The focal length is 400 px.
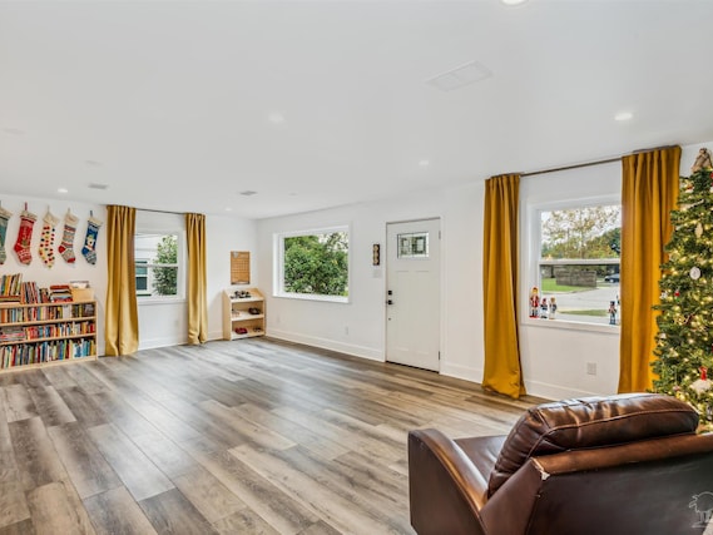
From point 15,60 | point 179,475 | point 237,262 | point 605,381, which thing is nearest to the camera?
point 15,60

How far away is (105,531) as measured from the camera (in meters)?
2.07

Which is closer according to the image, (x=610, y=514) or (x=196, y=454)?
(x=610, y=514)

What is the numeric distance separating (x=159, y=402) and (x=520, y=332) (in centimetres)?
381

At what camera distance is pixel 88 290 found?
19.3ft

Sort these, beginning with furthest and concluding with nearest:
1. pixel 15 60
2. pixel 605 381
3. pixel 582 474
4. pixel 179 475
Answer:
1. pixel 605 381
2. pixel 179 475
3. pixel 15 60
4. pixel 582 474

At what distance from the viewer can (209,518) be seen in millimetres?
2181

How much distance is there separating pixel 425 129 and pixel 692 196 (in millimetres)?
1890

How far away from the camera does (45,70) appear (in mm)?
2080

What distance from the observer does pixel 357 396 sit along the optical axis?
13.7 ft

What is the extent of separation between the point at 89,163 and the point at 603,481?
4.51m

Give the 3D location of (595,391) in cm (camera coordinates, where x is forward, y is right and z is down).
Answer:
(379, 227, 118)

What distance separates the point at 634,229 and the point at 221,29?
351cm

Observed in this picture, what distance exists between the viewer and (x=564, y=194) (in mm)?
3994

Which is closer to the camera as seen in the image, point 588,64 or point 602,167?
point 588,64

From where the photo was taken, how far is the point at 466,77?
214 centimetres

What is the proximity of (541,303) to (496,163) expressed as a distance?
5.13ft

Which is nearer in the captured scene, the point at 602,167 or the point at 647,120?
the point at 647,120

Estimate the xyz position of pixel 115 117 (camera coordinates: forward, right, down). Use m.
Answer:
(2.70, -1.62, -1.01)

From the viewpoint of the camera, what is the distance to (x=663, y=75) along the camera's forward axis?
2.13 metres

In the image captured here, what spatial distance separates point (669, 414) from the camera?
1272 millimetres

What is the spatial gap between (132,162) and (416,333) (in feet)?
12.5

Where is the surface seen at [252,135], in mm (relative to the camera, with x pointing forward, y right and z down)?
(3072, -798, -1009)
